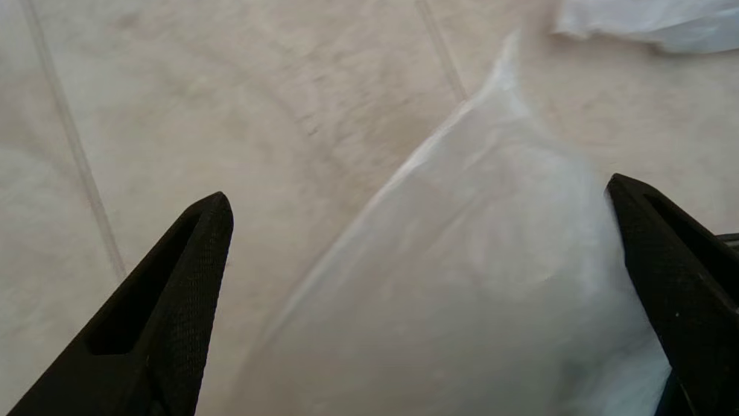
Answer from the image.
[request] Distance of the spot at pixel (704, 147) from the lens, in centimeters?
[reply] Maybe 39.2 centimeters.
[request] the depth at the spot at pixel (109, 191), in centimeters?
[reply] That's 35.9 centimeters.
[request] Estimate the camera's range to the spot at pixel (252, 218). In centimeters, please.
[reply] 36.3 centimeters, roughly.
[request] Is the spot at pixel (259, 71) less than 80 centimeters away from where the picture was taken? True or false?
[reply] True.
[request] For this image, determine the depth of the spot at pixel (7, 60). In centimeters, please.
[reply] Close to 36.3 centimeters.
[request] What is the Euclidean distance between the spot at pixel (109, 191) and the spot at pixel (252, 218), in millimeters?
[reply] Straight line: 106 millimeters.
